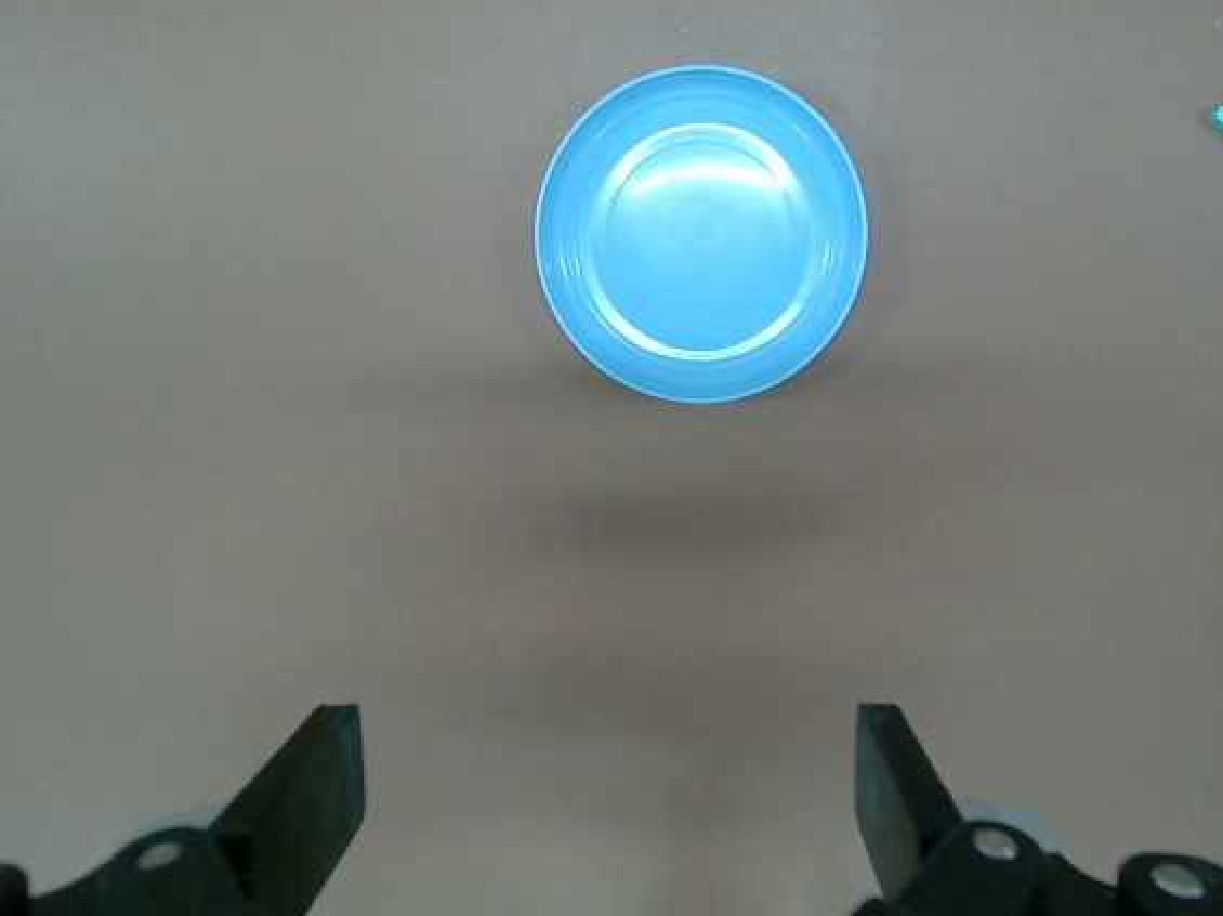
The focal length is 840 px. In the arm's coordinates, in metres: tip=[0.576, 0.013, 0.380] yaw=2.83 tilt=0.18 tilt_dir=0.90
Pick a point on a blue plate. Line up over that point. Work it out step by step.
Blue plate: at (704, 234)
Going straight down, the gripper lands at: (685, 353)
Error right in the picture ~ 0.011 m
Error up in the picture ~ 0.073 m
Picture right, in the arm's axes = (cos(yaw), sin(yaw)) = (cos(2.83), sin(2.83)) = (-0.952, 0.307)
Picture up, in the arm's axes = (-sin(yaw), cos(yaw)) = (-0.307, -0.952)
Move = error right * picture right + error up * picture up = 0.011 * (-0.952, 0.307) + 0.073 * (-0.307, -0.952) = (-0.033, -0.066) m
Target = tip + move = (0.576, 0.013) + (-0.033, -0.066) = (0.543, -0.053) m
Length of the move = sqrt((-0.033)**2 + (-0.066)**2) = 0.074 m
Lined up already (within 0.02 m)? 0.074 >= 0.02, so no
